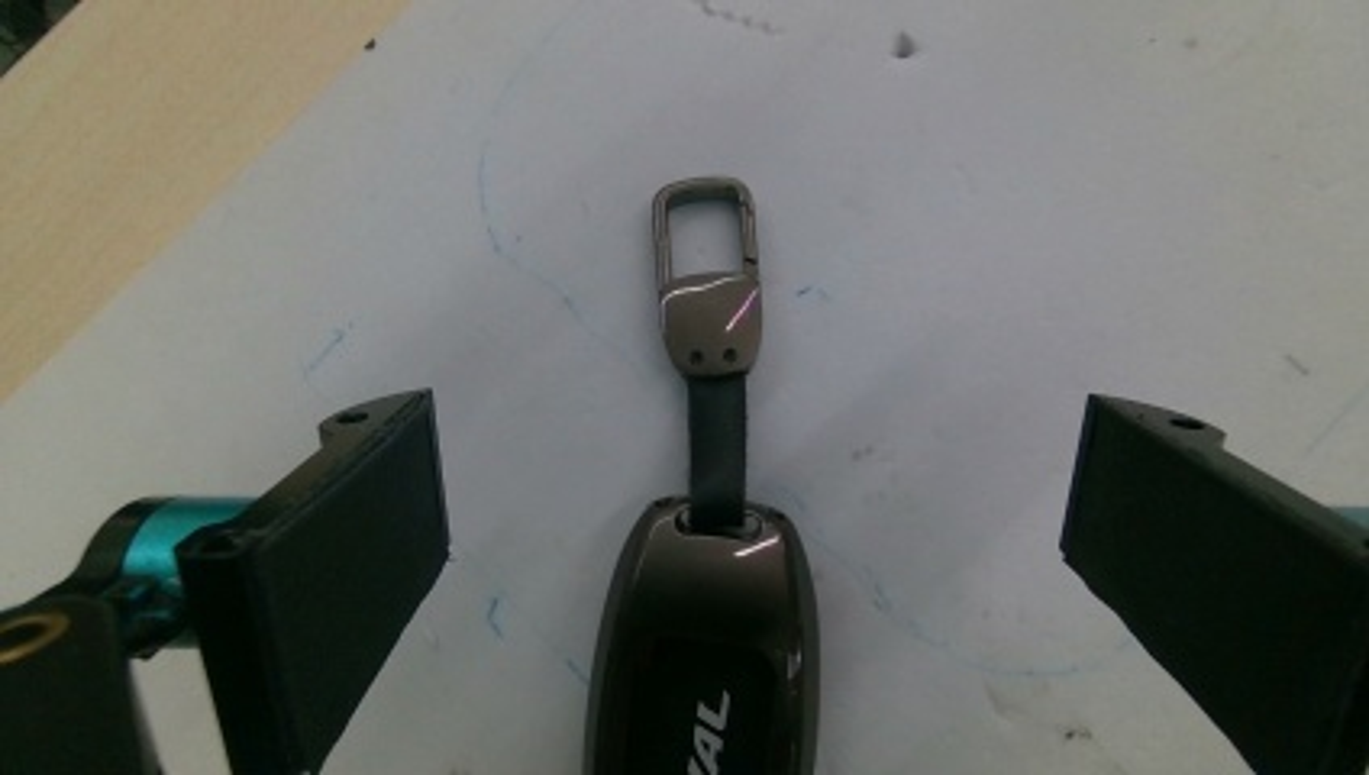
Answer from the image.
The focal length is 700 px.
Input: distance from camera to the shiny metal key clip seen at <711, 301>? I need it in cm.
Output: It's 13.9 centimetres away.
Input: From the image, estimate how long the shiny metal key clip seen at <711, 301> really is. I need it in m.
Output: Roughly 0.042 metres.
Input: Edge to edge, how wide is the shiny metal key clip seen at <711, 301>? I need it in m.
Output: About 0.020 metres across.
